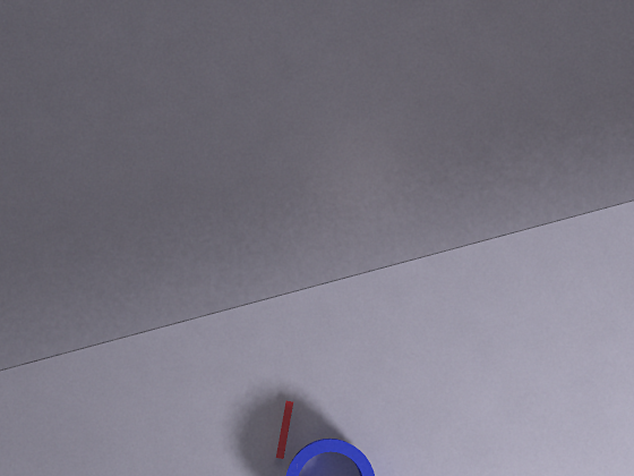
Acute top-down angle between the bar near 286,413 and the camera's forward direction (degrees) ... 6
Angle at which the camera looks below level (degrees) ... 74
